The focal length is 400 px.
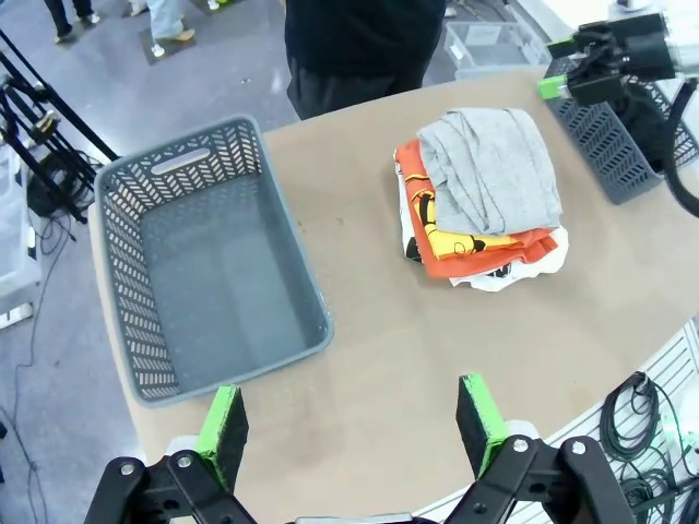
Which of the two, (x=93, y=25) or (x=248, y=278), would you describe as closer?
(x=248, y=278)

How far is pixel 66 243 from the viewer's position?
4.661 feet

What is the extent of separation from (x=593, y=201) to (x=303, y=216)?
496 millimetres

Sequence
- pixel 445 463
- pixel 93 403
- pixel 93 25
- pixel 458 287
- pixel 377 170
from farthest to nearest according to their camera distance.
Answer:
pixel 93 25
pixel 93 403
pixel 377 170
pixel 458 287
pixel 445 463

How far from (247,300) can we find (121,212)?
21.5cm

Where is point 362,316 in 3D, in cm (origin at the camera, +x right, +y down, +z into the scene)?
(2.0, 7.0, 51.6)

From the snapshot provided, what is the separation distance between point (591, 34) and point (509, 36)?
201.8 cm

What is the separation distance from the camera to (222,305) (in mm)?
508

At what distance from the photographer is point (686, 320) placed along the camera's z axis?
20.95 inches

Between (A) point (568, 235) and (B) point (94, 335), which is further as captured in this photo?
(B) point (94, 335)

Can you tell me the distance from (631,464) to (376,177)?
76.3 cm

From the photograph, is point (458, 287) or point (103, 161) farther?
point (103, 161)

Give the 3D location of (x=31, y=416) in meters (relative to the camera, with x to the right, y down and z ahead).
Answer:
(-1.319, 0.643, 1.176)

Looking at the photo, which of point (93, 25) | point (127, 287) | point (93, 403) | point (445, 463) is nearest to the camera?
point (127, 287)

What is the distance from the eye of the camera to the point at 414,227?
0.508 m

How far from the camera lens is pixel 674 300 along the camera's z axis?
543mm

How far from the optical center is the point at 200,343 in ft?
1.611

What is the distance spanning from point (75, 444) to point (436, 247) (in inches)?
60.85

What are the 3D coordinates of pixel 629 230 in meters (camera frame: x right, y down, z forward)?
(0.508, -0.058, 0.579)

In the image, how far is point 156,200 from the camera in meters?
0.530

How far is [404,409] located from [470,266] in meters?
0.200

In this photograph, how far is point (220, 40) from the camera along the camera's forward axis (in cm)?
180.8

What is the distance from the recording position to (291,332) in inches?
19.78
